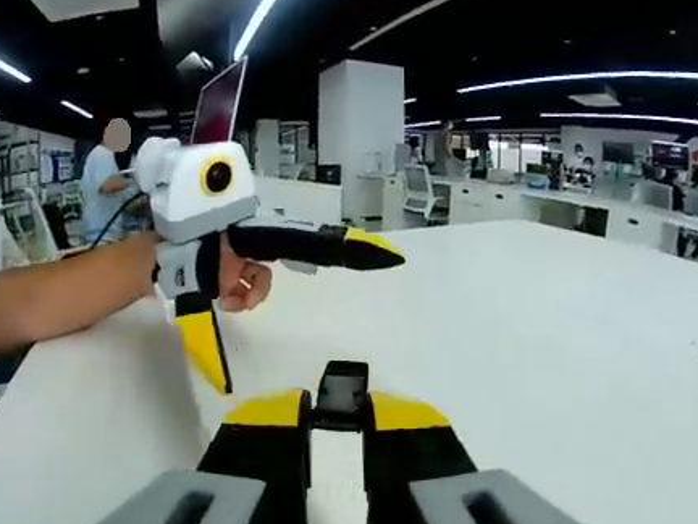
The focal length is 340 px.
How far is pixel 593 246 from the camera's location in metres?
0.67

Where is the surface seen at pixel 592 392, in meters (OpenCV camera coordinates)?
(0.194, 0.105, 0.207)

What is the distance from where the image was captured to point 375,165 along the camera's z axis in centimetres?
458.2

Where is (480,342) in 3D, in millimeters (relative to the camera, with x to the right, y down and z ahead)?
(126, 77, 306)

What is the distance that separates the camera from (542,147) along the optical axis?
14.802 feet

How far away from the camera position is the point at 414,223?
3.58 m

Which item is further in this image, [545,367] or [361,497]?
[545,367]

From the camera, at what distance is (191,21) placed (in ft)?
2.73

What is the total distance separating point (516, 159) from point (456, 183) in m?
2.65

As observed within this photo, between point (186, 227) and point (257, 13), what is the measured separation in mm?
3407

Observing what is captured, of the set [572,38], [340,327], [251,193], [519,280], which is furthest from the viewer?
[572,38]

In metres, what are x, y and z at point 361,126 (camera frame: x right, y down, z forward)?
(0.174, -1.841, 4.431)

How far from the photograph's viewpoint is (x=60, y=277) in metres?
0.26

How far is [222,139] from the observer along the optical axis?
2.402 feet

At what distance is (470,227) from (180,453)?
86.5 centimetres

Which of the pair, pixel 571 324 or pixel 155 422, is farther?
pixel 571 324

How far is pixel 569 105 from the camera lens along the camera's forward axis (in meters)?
4.02

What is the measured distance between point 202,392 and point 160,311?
0.18 meters

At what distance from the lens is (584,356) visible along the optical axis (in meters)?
0.26

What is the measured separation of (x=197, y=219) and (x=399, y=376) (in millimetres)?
197

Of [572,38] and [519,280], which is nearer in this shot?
[519,280]

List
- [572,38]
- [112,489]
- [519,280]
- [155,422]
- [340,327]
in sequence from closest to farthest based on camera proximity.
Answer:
1. [112,489]
2. [155,422]
3. [340,327]
4. [519,280]
5. [572,38]

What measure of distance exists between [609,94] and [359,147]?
3.88 metres
